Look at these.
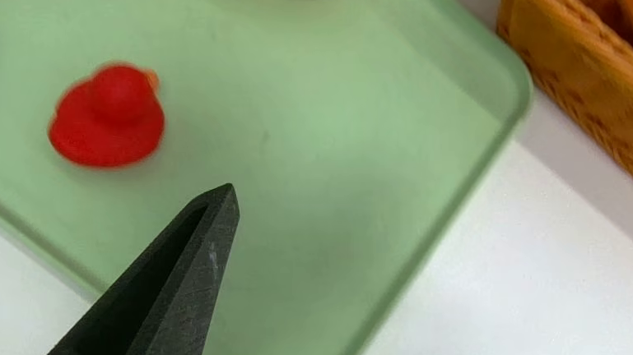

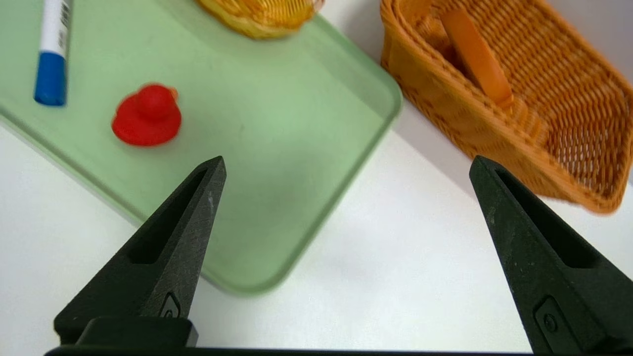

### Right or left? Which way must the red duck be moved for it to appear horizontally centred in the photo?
right

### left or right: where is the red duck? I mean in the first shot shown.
left

